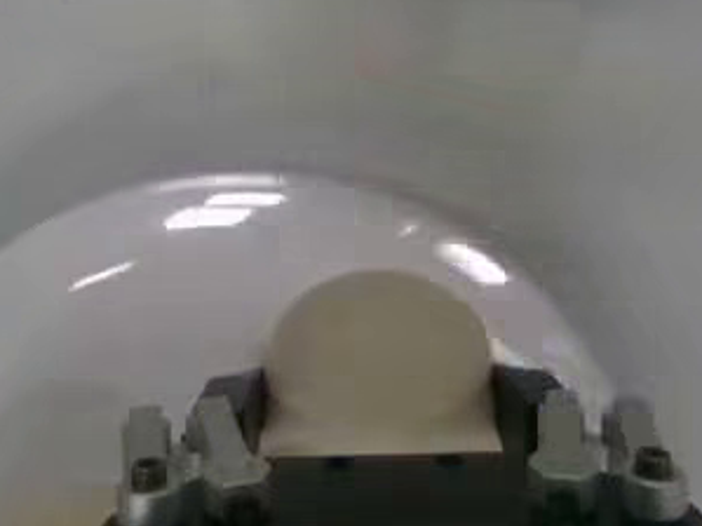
<question>Please give distance of pixel (494, 139) from pixel (271, 412). Report lengths in inches. Number only.</question>
<answer>6.6</answer>
<question>Please give distance of pixel (123, 43) from pixel (642, 73). Report lengths in inches. Number only.</question>
<answer>8.8</answer>
<question>Please give distance of pixel (320, 358) from pixel (691, 463). Report lengths in inches. Number only.</question>
<answer>7.6</answer>
<question>How far away from the viewer does pixel (271, 412) sit, in inches? Number only.</question>
<answer>8.5</answer>
